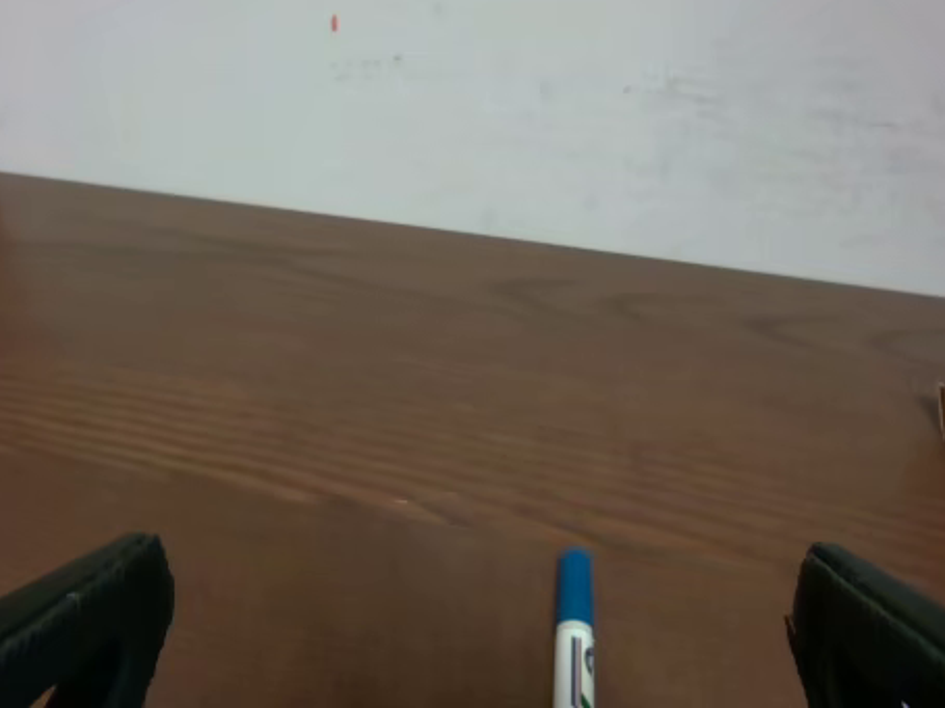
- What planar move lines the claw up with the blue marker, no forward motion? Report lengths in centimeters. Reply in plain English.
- You'd go 4.0 cm right and 14.4 cm down.
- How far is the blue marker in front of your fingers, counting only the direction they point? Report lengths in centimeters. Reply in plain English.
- Still 13.4 cm.
